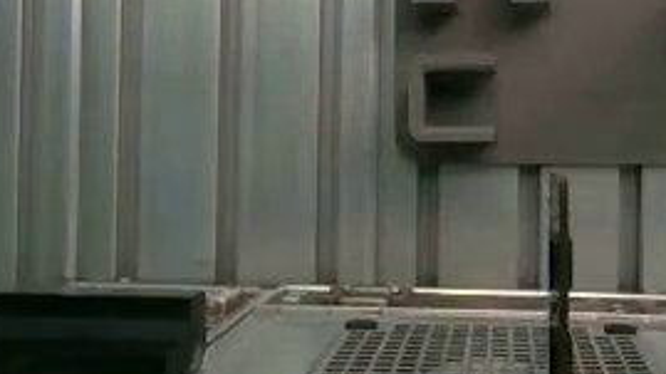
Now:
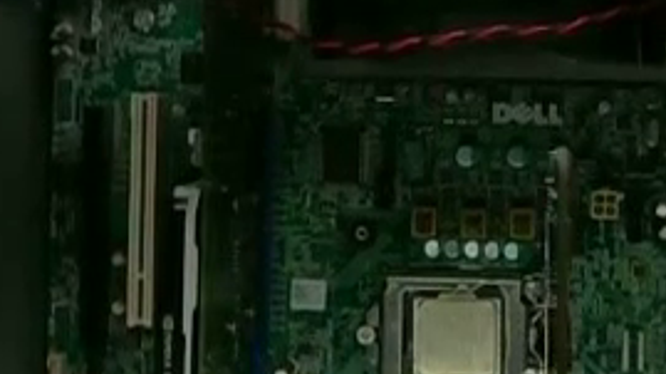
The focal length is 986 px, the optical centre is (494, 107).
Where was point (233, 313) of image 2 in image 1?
out of view
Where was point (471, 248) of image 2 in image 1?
out of view
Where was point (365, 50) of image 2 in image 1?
out of view
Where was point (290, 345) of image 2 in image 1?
out of view
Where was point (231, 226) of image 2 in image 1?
out of view
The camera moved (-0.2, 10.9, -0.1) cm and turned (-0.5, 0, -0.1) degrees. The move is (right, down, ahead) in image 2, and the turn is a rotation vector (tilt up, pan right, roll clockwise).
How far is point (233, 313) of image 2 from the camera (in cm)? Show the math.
Match in image 1: out of view, so can't triangulate
Depth by eye ≈ 32.9 cm
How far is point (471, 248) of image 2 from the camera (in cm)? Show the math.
Match in image 1: out of view, so can't triangulate
Depth by eye ≈ 36.3 cm
